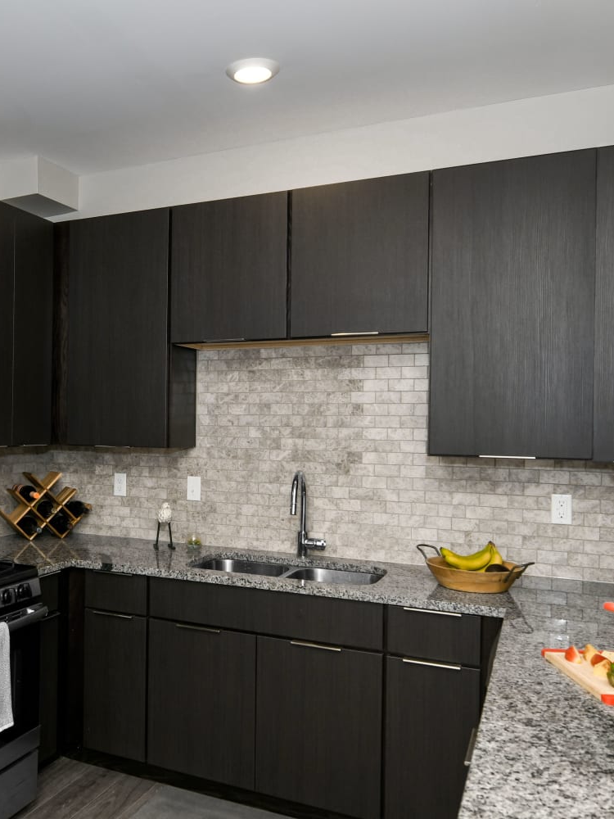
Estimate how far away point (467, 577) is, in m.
2.590
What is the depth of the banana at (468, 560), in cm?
267.4
